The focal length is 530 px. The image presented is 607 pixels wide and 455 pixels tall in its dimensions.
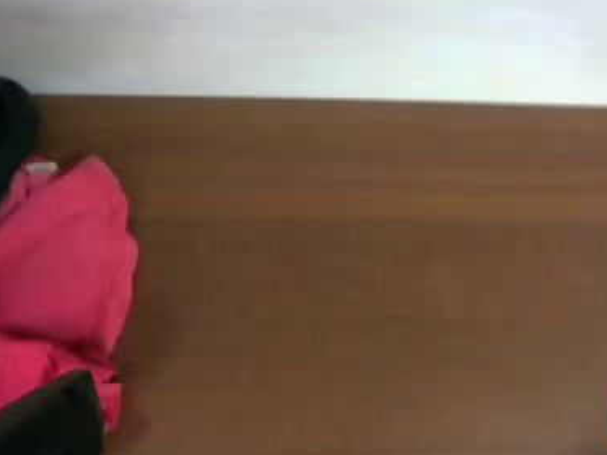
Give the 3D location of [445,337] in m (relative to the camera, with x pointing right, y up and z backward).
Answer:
(0.140, -0.108, -0.511)

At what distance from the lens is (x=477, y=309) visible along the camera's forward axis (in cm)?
51.9

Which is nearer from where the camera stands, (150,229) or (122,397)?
(122,397)

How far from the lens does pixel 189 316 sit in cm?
53.2

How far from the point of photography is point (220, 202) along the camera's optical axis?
574 millimetres

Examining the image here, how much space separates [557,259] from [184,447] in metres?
0.408

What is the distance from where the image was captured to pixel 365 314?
0.524 meters

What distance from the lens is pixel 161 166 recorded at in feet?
1.941

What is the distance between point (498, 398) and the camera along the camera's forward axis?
488mm

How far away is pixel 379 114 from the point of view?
0.604 meters

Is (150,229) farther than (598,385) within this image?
Yes

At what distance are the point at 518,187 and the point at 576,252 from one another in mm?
93

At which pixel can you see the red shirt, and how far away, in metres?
[2,306], 0.482 metres

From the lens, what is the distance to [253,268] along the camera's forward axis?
21.49 inches

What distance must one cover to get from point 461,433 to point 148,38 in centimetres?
48.4

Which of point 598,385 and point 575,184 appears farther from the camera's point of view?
point 575,184

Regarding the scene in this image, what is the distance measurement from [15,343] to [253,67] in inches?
13.36

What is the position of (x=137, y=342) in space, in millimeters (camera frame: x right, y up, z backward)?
(-155, -108, -524)
